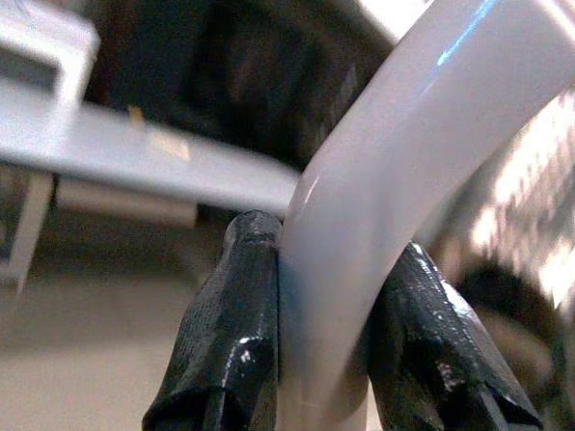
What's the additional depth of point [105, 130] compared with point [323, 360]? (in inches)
32.2
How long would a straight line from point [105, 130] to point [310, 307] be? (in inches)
37.2
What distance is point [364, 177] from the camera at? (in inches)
2.5
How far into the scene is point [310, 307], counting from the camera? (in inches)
2.7
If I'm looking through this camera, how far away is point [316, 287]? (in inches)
2.6
